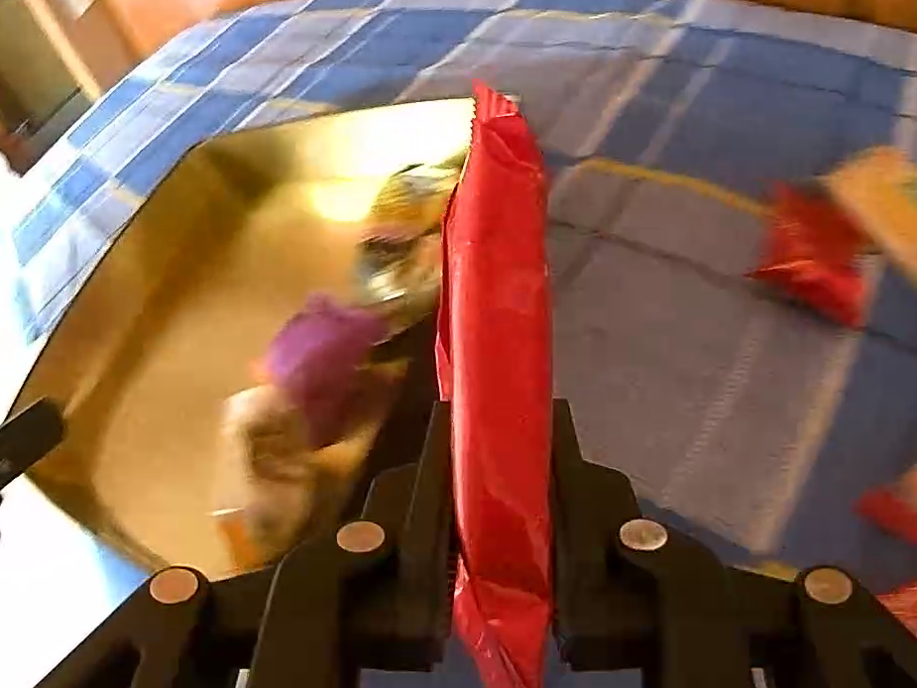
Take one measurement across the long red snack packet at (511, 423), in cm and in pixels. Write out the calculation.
True span ≈ 1.4 cm
Endpoints: (452, 425), (550, 423)
Span in pixels = √((550 − 452)² + (425 − 423)²) = 98 px
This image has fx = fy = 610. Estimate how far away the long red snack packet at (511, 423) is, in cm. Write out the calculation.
Distance from the camera = focal length × true span ÷ span in pixels = 610 × 1.4 ÷ 98 = 8.7 cm
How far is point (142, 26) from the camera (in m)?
1.23
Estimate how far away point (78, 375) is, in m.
0.33
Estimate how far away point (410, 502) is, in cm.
8.4
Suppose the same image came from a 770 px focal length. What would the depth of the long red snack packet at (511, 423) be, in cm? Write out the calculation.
Distance from the camera = focal length × true span ÷ span in pixels = 770 × 1.4 ÷ 98 = 11.0 cm
